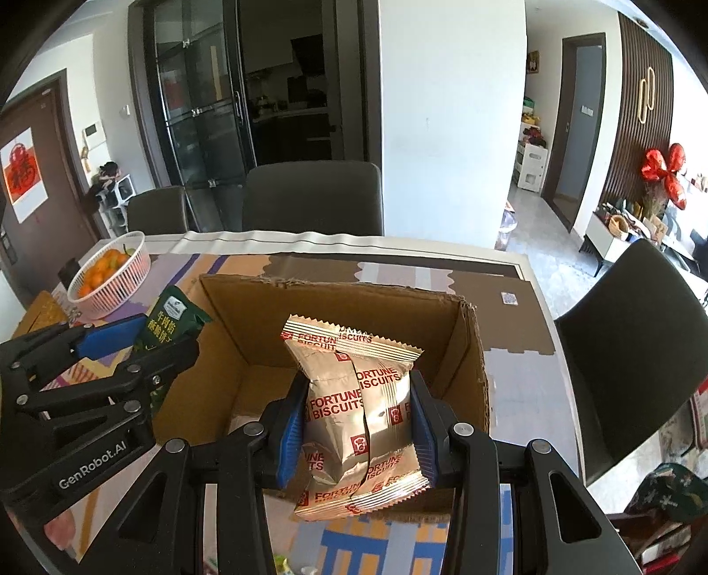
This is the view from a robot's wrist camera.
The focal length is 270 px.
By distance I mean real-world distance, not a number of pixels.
point (337, 385) to point (442, 337) straight line = 0.148 metres
point (282, 368) observed depth = 0.307 metres
point (442, 337) depth estimate = 0.217 metres
foreground pick, point (359, 159) vs point (349, 538) = point (349, 538)
point (337, 385) z distance from camera = 0.090 metres
point (536, 125) camera distance = 2.292 metres
depth at point (202, 99) = 1.043 metres
spatial distance point (536, 125) to point (202, 99) = 3.502 metres
